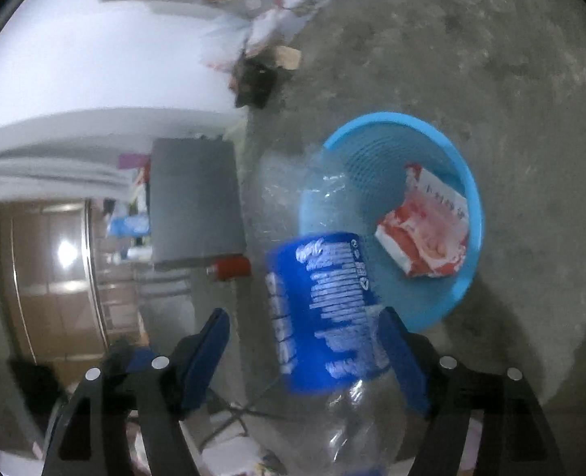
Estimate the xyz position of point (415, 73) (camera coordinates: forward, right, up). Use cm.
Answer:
(36.9, 23.4, 32.9)

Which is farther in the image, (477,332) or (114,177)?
(114,177)

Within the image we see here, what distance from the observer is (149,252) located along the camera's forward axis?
0.84 metres

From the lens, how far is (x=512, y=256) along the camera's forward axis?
0.27m

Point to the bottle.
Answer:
[321, 307]

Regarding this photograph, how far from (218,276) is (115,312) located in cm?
176.1

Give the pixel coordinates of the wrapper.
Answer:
[423,234]

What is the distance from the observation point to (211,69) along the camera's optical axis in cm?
88.3

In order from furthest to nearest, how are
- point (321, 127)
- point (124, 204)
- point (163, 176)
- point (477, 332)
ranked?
point (124, 204) → point (163, 176) → point (321, 127) → point (477, 332)

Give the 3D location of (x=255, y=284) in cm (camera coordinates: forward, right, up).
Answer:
(98.5, -15.2, -18.4)

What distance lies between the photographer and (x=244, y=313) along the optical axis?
111.4 centimetres

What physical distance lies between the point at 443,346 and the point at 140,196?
1144 mm

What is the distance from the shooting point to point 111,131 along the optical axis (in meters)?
0.87

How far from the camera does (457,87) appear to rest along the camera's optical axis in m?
0.31

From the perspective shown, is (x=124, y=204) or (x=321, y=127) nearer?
(x=321, y=127)

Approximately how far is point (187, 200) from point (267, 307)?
530 mm

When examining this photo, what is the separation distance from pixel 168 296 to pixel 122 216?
45.93 inches

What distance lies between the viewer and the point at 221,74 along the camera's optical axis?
0.91m

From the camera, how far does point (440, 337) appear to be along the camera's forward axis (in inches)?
14.87
